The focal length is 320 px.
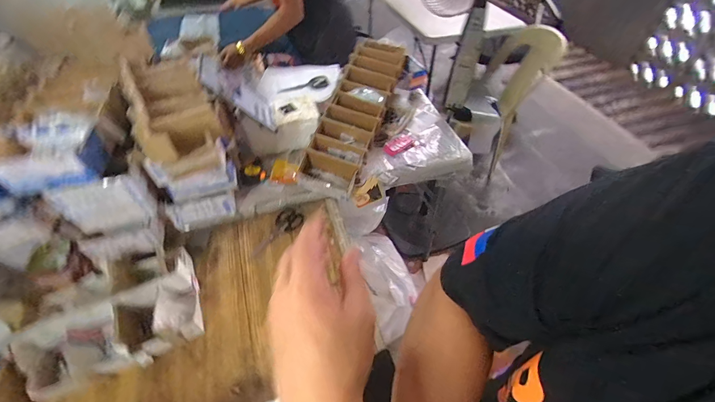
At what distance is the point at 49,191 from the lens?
0.624m

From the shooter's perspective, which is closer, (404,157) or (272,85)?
(404,157)

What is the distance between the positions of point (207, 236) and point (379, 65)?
0.799m

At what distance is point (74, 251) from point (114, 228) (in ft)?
0.387

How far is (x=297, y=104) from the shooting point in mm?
1058

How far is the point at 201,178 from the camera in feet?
2.507

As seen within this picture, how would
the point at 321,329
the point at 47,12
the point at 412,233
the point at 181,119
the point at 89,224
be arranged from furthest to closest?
1. the point at 412,233
2. the point at 47,12
3. the point at 89,224
4. the point at 181,119
5. the point at 321,329

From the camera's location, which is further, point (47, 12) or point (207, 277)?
point (47, 12)

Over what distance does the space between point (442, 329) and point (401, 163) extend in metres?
0.781

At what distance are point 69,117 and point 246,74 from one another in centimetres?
92.1

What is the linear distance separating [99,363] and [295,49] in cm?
134.8

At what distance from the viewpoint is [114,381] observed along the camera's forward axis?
0.640m

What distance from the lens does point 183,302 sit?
2.333 feet

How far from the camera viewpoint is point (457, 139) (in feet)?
3.738

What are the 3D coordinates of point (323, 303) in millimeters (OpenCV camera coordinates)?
(-24, 72, 225)

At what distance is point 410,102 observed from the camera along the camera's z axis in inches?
47.59

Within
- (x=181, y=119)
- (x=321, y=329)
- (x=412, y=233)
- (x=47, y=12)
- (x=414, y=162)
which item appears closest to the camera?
(x=321, y=329)

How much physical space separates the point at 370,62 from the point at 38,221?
3.369ft

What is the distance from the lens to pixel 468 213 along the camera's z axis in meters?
1.885

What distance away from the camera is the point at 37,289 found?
2.310 ft

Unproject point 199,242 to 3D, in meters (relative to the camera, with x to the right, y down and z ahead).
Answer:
(-0.436, 0.115, 0.876)

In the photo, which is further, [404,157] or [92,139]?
[404,157]

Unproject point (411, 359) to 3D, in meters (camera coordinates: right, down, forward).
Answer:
(0.048, 0.143, 0.287)
